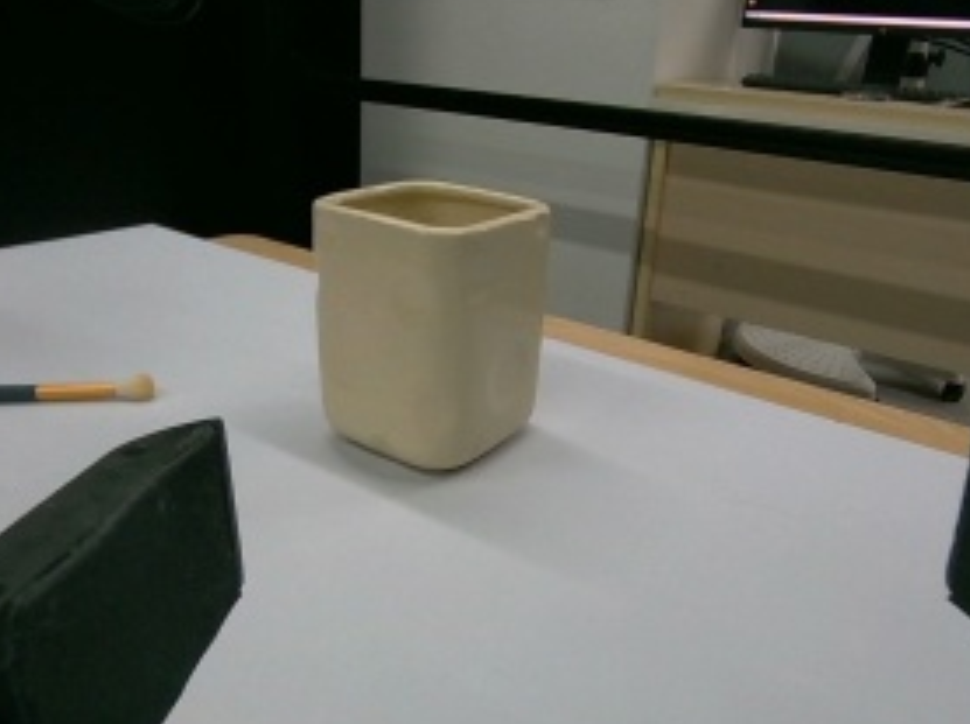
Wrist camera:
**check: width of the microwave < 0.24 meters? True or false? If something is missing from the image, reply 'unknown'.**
unknown

